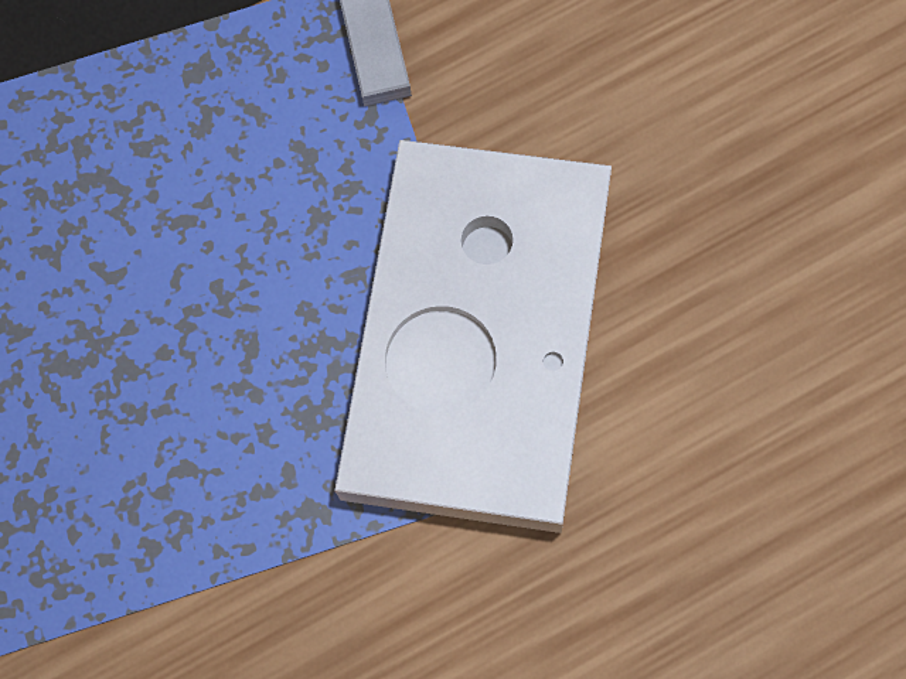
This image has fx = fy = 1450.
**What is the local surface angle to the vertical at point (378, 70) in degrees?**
90 deg

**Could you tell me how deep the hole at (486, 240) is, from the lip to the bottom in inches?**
0.4 inches

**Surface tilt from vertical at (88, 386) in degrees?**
90 deg

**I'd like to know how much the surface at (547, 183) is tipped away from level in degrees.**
0 deg

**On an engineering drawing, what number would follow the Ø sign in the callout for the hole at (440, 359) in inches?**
1.4 inches

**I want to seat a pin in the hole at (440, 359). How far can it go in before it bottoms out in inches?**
0.2 inches

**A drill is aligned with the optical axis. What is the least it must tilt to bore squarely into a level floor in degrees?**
18 deg

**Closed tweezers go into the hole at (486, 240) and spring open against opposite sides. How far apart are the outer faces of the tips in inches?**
0.7 inches

